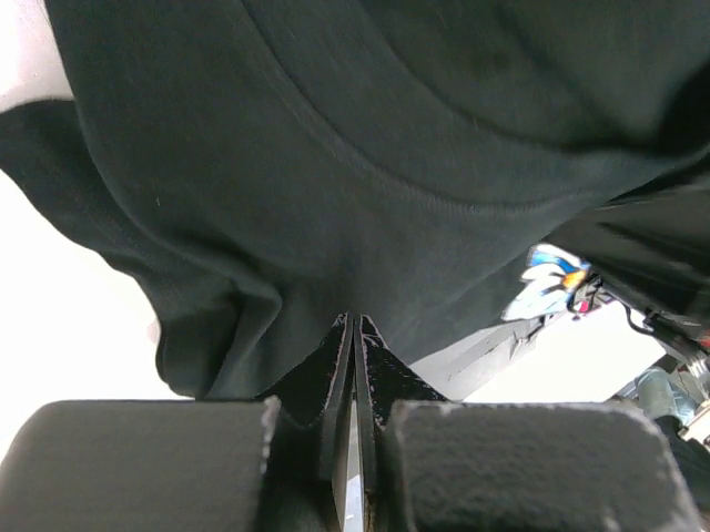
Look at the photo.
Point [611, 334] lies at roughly 0.631m from the camera.
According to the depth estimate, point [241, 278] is 0.186m from the camera.
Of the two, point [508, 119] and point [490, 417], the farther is point [508, 119].
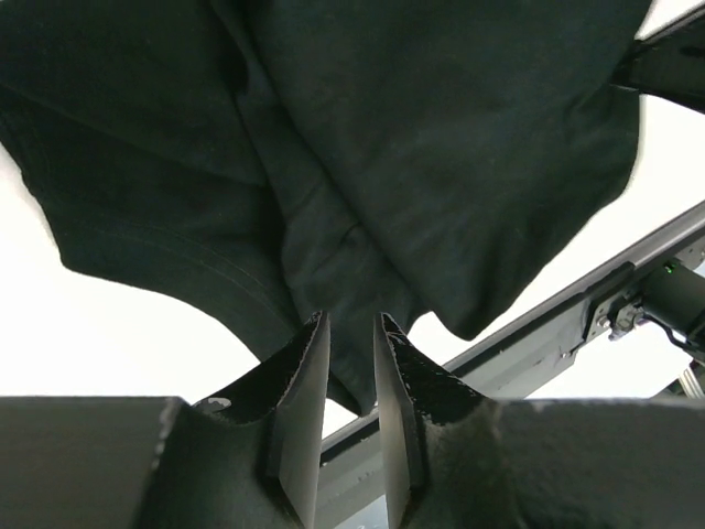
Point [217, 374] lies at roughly 0.238m from the camera.
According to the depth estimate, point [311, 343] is 0.114m from the camera.
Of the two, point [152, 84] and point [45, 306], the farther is point [45, 306].
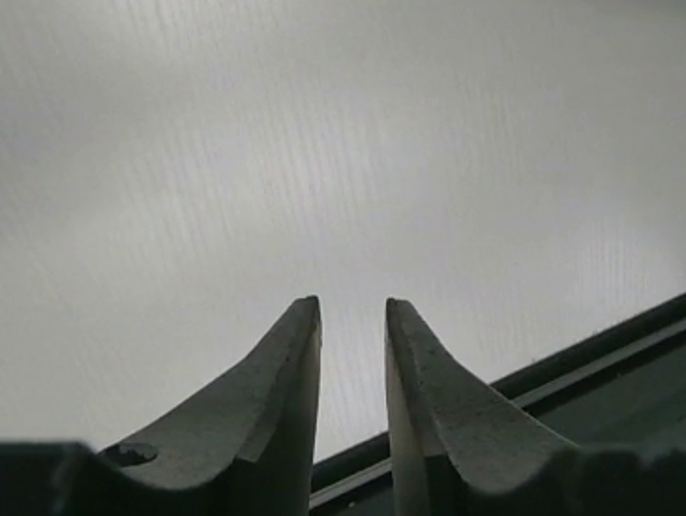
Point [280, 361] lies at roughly 0.108m from the camera.
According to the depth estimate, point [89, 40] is 0.270m from the camera.
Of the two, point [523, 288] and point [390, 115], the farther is point [523, 288].
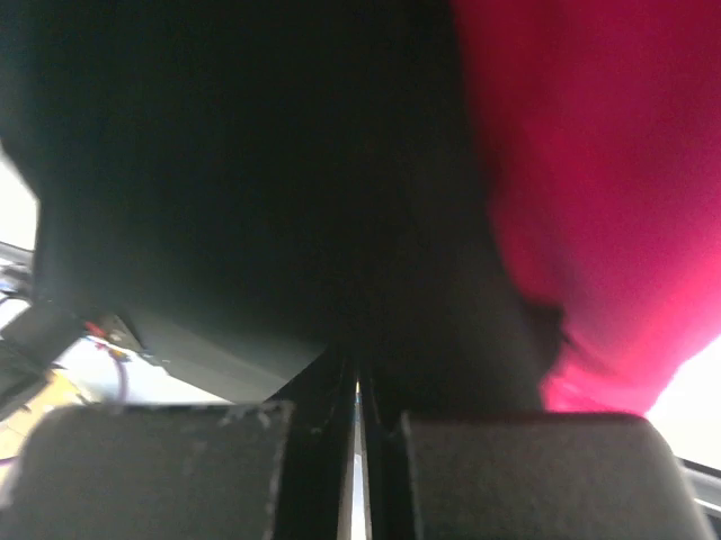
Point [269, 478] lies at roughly 0.031m from the camera.
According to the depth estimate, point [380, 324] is 0.148m from the camera.
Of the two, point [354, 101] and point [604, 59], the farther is point [354, 101].
